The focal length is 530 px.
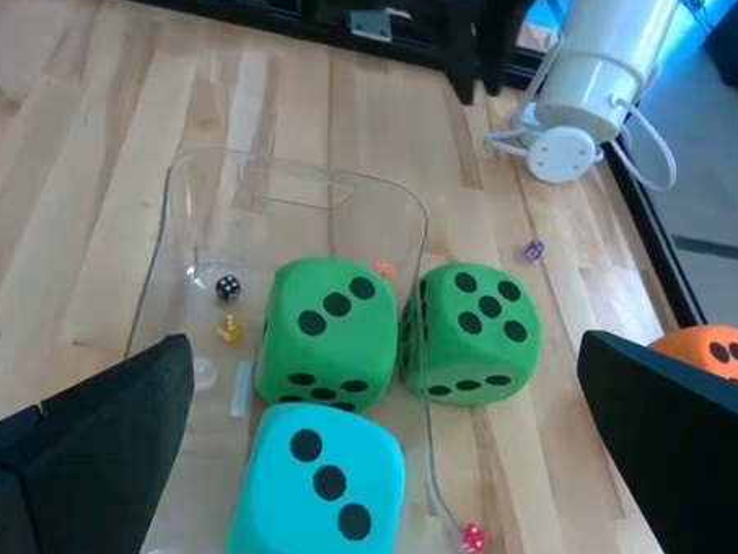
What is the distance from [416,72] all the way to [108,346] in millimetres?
487

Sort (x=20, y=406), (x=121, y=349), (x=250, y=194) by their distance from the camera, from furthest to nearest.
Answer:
(x=250, y=194)
(x=121, y=349)
(x=20, y=406)

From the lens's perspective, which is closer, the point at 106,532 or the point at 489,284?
the point at 106,532

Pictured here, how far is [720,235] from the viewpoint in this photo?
7.505 ft

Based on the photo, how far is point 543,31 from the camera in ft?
2.574

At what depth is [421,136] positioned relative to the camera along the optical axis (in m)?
0.583

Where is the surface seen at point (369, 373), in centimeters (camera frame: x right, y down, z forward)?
(0.0, 5.6, 31.0)

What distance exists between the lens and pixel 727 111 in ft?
9.868

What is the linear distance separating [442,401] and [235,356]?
15.4cm

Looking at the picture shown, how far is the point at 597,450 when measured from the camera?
1.363 ft

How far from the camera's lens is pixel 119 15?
55.9 centimetres

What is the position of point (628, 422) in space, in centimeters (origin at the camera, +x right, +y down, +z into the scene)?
(4.5, 2.6, 9.4)

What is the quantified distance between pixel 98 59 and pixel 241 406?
38.3 centimetres

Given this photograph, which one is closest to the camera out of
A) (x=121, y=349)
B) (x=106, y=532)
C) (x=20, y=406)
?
(x=106, y=532)

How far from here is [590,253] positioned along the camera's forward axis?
548mm

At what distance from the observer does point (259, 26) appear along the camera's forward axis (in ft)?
2.006

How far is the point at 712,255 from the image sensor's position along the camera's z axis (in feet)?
7.178

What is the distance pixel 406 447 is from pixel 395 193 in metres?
0.248

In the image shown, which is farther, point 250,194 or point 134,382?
point 250,194

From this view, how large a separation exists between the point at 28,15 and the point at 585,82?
0.563m

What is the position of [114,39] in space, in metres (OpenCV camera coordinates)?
(-0.261, -0.243, 0.533)

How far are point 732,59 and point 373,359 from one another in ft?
12.410

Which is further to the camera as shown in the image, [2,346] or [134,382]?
[2,346]
